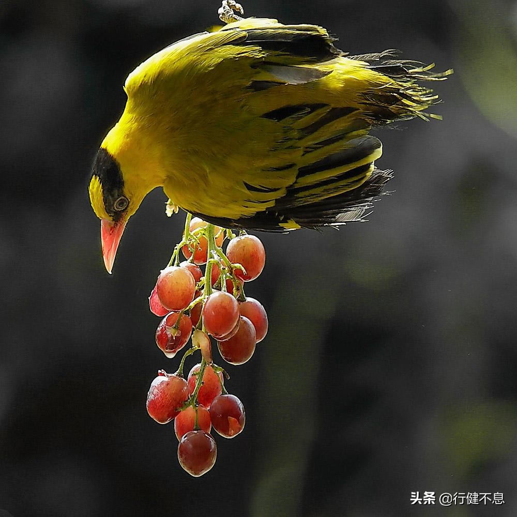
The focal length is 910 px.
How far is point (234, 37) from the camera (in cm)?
48.8
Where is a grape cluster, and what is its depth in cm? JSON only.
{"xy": [202, 322], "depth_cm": 49.9}
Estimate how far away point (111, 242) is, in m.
0.510
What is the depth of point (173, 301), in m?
0.498
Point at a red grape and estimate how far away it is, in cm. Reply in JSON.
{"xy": [239, 344], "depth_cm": 51.1}
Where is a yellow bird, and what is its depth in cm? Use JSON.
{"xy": [254, 130], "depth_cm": 48.7}
